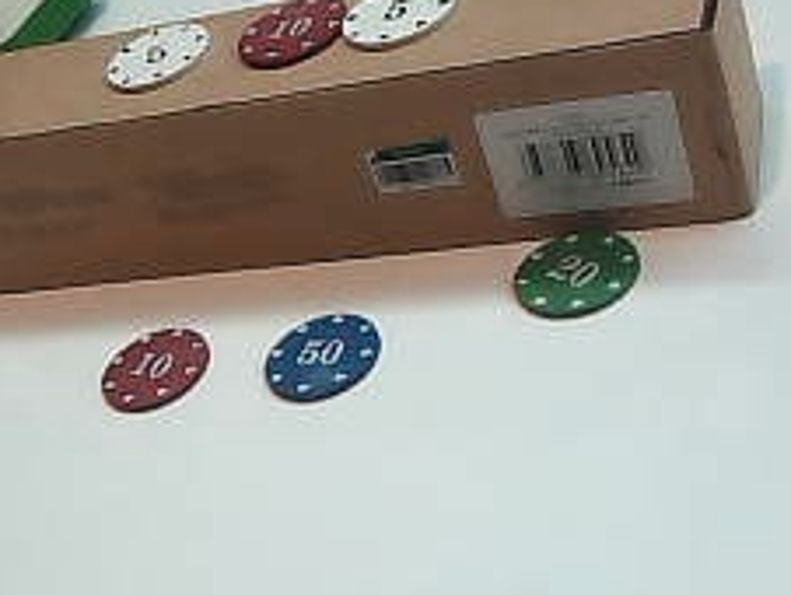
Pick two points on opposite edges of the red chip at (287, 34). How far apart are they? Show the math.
Actual span ~ 3.7 cm
Edge pixels: (239, 53), (343, 12)
Apparent span = sqrt((343 - 239)**2 + (53 - 12)**2) = 112 px
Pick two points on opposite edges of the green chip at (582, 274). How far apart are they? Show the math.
Actual span ~ 3.6 cm
Edge pixels: (516, 274), (635, 274)
Apparent span = 635 - 516 = 119 px
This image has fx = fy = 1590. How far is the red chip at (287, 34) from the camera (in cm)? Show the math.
Depth = focal length * actual span / apparent span = 1590 * 3.7 / 112 = 52.5 cm
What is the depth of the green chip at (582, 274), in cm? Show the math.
Depth = focal length * actual span / apparent span = 1590 * 3.6 / 119 = 48.1 cm
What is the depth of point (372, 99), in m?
0.49
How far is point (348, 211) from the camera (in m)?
0.52
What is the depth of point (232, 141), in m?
0.52
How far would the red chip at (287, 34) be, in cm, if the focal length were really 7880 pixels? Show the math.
Depth = focal length * actual span / apparent span = 7880 * 3.7 / 112 = 260.3 cm
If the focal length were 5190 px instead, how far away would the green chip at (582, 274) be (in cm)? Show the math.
Depth = focal length * actual span / apparent span = 5190 * 3.6 / 119 = 157.0 cm
